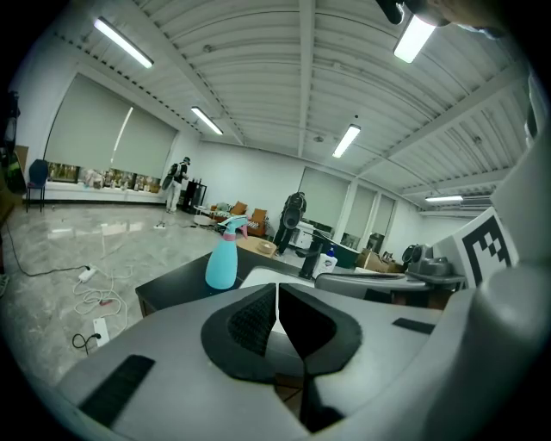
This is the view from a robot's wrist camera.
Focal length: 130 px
Checking: how far is the spot at (x=199, y=170) from my camera right now in centimetres? A rough figure will do. Say it as you would aloud.
four hundred eight centimetres
Guess how far the spot at (x=218, y=284) is from the lens. Use centimetres. A rough figure will do. Say it as you would aloud.
twenty-nine centimetres
Is the separation between the spot at (x=356, y=129) and the camera under 80 centimetres?
no
Farther one, the spot at (x=254, y=127) or the spot at (x=379, y=209)?
the spot at (x=379, y=209)
Give the depth of the spot at (x=370, y=263) relative to the camera. Use centimetres. A rough figure will do. Say it as you would aloud.
two hundred ninety-seven centimetres
How far away does the spot at (x=381, y=177) sit from the point where this was shot in centimetres? A rough figure will do. Say it as you would aloud.
three hundred twenty centimetres
Measure the spot at (x=379, y=209) to the spot at (x=199, y=170), straight line. Use centimetres. A rough figure will do. Say it as you would aloud.
six hundred thirty-five centimetres
